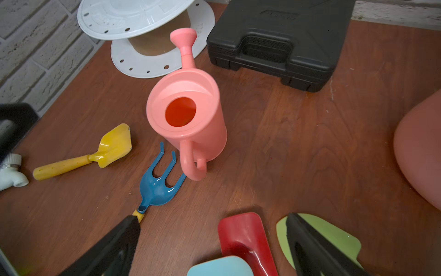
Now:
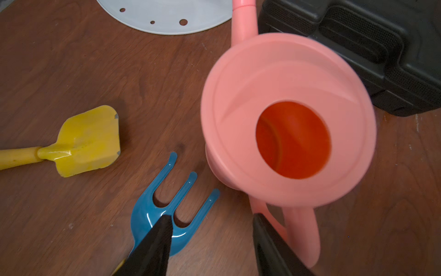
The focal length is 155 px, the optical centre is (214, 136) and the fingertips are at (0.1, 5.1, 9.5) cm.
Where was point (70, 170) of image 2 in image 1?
[105, 163]
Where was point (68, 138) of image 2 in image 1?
[104, 147]
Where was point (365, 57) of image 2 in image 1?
[274, 60]
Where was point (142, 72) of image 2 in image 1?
[143, 102]
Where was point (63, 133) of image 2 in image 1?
[101, 144]
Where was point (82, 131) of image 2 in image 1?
[111, 141]
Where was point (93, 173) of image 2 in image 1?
[118, 165]
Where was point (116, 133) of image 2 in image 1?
[129, 138]
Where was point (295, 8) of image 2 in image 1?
[222, 45]
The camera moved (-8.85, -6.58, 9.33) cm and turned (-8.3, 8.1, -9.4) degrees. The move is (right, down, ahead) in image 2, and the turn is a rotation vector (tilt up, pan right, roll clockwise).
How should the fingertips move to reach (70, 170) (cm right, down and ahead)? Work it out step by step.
Same point in image 1: (105, 163)
Lens distortion: small
Without the rotation = (105, 163) rotated by (8.3, -8.1, 9.4) degrees = (68, 120)
Shift in y = 120 − 170 = -50 px
Pixels from centre = 120 − 136 = -16 px
Depth = (focal length × move down − pixels from centre × move ahead) / shift = (155 × (-6.58) − (-16) × 9.33) / (-50) = (-1019.9 − (-149.28)) / (-50) = -870.62 / (-50) = 17.4 cm
Right of the camera ≈ -16.1 cm
Down from the camera ≈ 3.6 cm
From the fingertips = (right, down, depth) − fingertips = (-16.1, 3.6, 17.4) − (0.1, 5.1, 9.5) = (-16.2, -1.5, 7.9) cm
Is that point where the fingertips would close? no
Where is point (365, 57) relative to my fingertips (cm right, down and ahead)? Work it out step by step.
Same point in image 1: (274, 60)
Lens distortion: small
Without the rotation = (274, 60) rotated by (8.3, -8.1, 9.4) degrees = (267, 45)
Shift in x = 267 − 365 = -98 px
Pixels from centre = 267 − 214 = 53 px
Depth = (focal length × move right − pixels from centre × move ahead) / shift = (155 × (-8.85) − 53 × 9.33) / (-98) = (-1371.75 − 494.49) / (-98) = -1866.24 / (-98) = 19.0 cm
Right of the camera ≈ 18.7 cm
Down from the camera ≈ -9.0 cm
From the fingertips = (right, down, depth) − fingertips = (18.7, -9.0, 19.0) − (0.1, 5.1, 9.5) = (18.6, -14.1, 9.5) cm
Is that point where the fingertips would close? no
